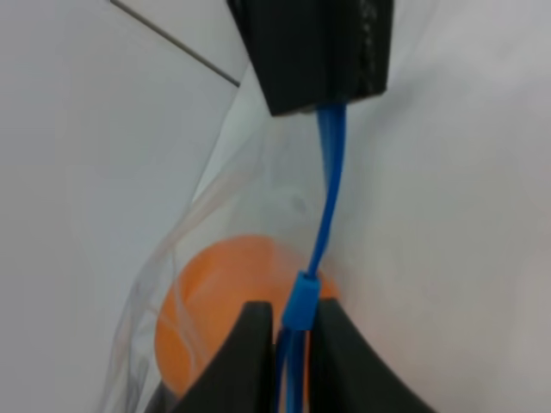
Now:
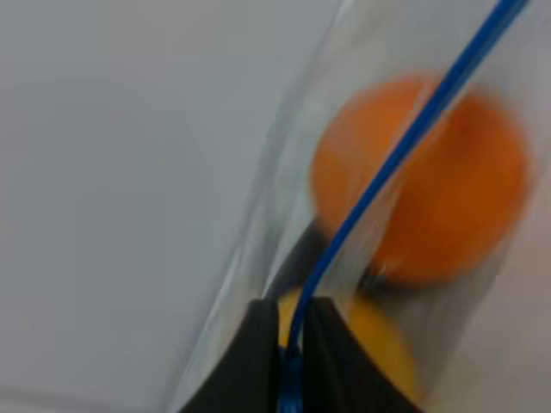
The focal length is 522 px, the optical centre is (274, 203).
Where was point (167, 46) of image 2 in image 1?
[51, 190]
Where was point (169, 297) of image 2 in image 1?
out of view
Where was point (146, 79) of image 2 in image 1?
[29, 222]
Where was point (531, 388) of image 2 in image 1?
out of view
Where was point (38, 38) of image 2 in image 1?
out of view
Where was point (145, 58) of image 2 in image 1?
[28, 201]
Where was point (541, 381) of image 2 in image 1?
out of view
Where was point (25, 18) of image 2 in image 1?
out of view
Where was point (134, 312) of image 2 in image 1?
out of view
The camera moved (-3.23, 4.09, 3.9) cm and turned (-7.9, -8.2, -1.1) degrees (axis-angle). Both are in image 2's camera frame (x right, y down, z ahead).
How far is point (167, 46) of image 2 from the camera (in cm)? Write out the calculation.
Match in image 1: (51, 190)
Lens distortion: small
Corrected for the turn = (51, 190) rotated by (7.9, 8.2, 1.1) degrees = (134, 116)
Disparity in y = 116 − 46 = 70 px
Pixels from centre = 116 − 203 = -87 px
Depth = (focal length × move down − pixels from centre × move ahead) ÷ disparity = (522 × 4.09 − (-87) × 3.9) ÷ 70 = (2134.98 − (-339.3)) ÷ 70 = 2474.28 ÷ 70 = 35.3 cm
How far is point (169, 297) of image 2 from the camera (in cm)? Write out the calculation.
Match in image 1: out of view, so can't triangulate
Depth ≈ 34.3 cm
